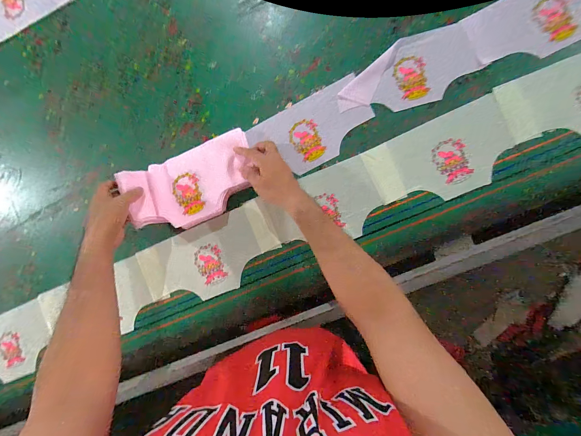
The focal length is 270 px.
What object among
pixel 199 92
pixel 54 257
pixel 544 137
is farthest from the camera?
pixel 54 257

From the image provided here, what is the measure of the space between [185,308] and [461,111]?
678 millimetres

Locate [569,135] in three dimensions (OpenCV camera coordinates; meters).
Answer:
(0.491, -0.145, 0.476)

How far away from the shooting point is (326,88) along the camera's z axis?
54.4cm

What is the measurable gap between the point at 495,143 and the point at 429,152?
11.2cm

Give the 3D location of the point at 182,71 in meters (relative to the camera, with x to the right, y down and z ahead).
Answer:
(-0.235, -0.318, 0.589)

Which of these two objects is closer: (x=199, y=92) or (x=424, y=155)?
(x=424, y=155)

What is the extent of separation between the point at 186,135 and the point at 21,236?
18.14 inches

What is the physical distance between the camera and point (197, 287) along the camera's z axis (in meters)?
0.577

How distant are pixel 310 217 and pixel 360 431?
282 millimetres

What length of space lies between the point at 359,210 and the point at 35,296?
786 millimetres

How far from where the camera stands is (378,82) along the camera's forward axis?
1.732 ft

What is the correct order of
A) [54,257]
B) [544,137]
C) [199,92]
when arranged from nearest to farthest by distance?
[544,137] → [199,92] → [54,257]

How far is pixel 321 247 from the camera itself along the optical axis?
1.435ft

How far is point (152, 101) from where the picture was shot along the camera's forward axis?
59.6 cm

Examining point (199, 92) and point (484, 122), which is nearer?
point (484, 122)

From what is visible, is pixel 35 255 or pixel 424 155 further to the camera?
pixel 35 255

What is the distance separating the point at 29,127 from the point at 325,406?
0.835m

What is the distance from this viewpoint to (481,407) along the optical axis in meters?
0.268

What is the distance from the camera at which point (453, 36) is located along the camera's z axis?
50.3 cm

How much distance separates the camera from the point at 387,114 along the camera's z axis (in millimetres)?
526

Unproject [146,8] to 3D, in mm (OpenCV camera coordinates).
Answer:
(-318, -463, 598)

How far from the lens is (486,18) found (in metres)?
0.495
